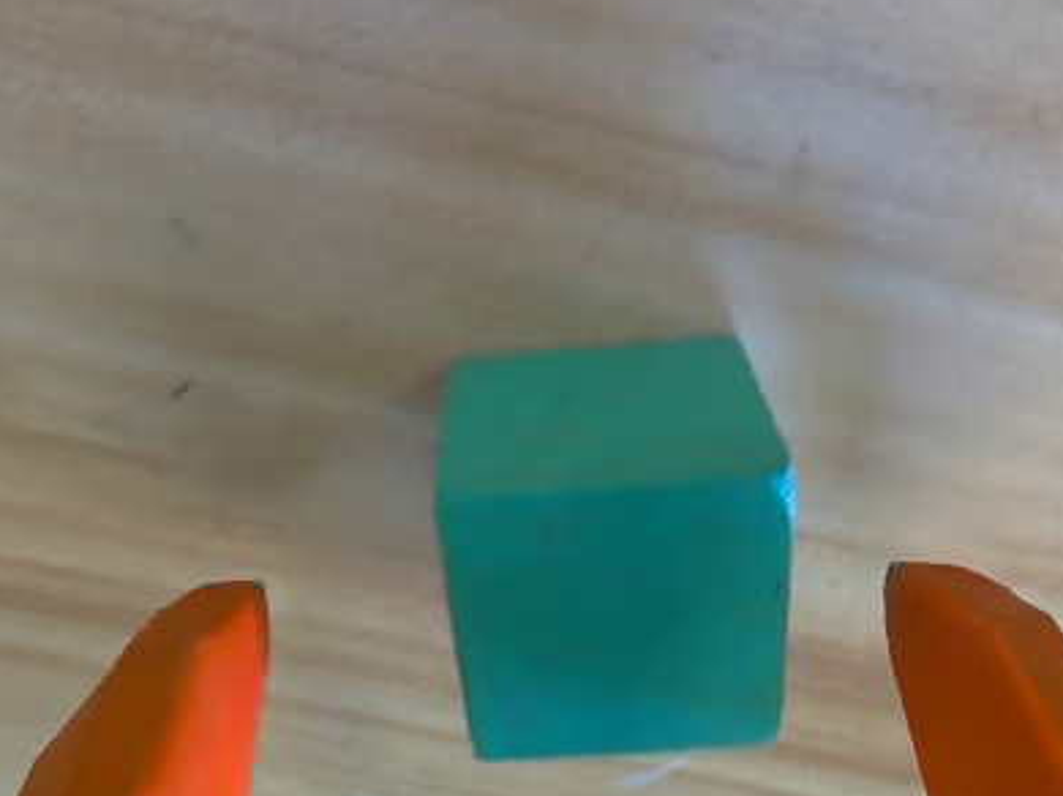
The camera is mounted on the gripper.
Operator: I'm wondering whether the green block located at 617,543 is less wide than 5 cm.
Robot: Yes
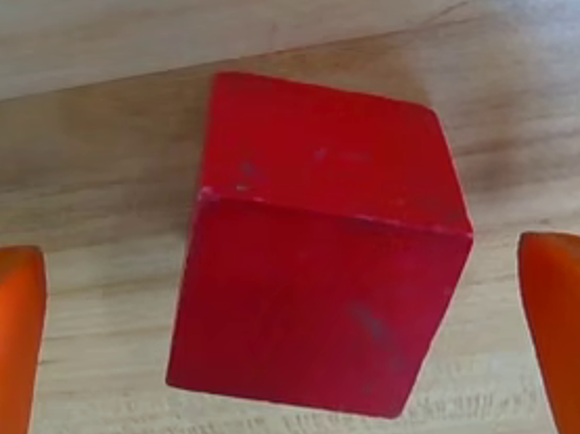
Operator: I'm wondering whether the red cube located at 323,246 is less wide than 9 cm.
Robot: Yes
